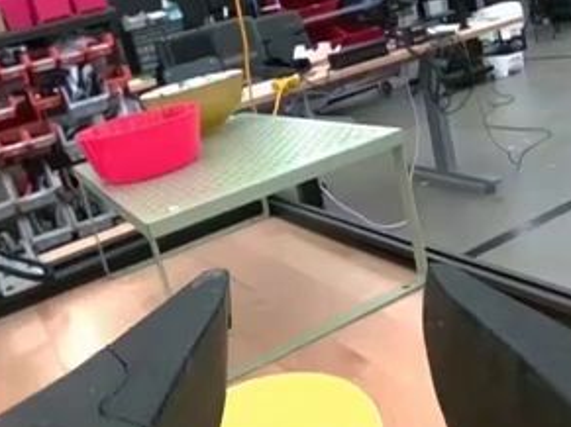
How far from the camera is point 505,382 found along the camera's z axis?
0.257 ft

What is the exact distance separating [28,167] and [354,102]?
7.577 feet

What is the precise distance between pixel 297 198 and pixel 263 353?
1.072ft

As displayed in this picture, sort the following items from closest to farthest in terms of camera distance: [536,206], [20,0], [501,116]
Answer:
[20,0] → [536,206] → [501,116]

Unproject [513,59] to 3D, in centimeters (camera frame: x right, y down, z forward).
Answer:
(148.2, -101.1, 416.9)

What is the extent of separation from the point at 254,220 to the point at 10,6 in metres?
1.687

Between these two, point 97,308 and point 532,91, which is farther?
point 532,91

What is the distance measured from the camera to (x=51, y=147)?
7.250 ft

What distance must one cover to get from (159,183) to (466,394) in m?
0.458

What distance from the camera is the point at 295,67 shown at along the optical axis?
8.201 feet

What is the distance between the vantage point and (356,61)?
8.206 feet

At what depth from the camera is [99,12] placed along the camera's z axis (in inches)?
84.57

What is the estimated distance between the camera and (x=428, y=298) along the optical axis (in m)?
0.105

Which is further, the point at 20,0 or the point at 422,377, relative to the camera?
the point at 20,0

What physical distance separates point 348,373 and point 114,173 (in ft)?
0.866

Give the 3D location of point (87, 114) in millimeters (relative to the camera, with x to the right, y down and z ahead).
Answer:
(-701, -351, 2207)

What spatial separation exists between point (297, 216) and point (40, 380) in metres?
0.339

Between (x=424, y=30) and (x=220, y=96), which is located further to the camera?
(x=424, y=30)

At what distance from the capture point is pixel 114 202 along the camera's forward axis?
510mm

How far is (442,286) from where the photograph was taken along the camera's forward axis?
0.097 m

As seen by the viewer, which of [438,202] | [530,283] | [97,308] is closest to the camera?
[530,283]

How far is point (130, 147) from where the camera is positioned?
0.539m

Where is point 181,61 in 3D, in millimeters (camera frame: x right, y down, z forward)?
(-392, -572, 2352)
